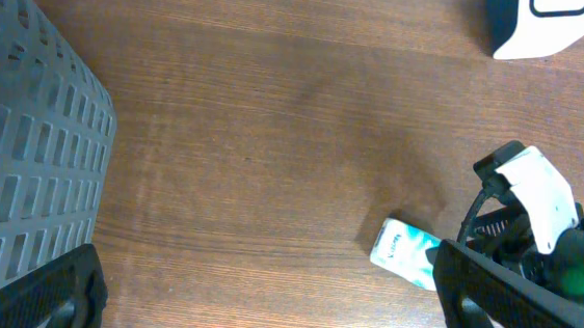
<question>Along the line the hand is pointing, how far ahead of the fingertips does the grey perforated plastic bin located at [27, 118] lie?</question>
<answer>Roughly 5.0 in.</answer>
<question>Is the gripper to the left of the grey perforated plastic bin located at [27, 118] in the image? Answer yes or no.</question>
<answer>No.</answer>
